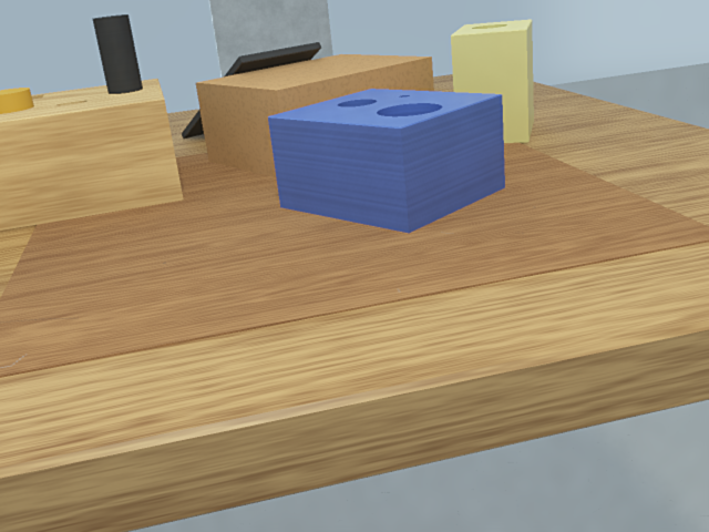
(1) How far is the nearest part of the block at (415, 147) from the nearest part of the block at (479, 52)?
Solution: Approx. 68 mm
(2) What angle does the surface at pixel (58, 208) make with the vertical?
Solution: Approx. 0°
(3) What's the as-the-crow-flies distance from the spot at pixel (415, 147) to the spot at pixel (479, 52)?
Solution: Approx. 159 mm
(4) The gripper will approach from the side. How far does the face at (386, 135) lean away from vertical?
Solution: Approx. 0°
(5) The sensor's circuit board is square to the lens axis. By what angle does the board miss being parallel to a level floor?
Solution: Approx. 69°
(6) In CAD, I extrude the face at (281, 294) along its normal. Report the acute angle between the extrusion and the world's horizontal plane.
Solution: Approx. 90°
